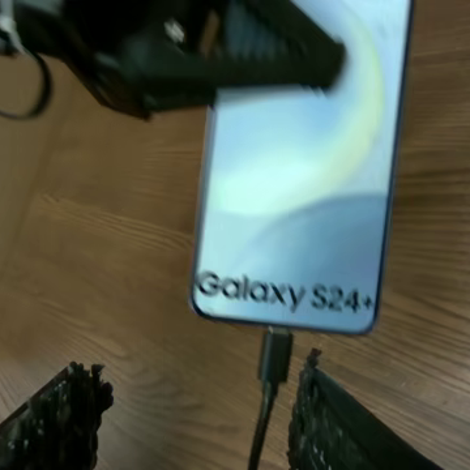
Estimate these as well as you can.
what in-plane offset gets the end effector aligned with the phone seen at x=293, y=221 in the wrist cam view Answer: right: 36 millimetres, then up: 5 millimetres
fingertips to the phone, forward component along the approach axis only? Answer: 84 millimetres
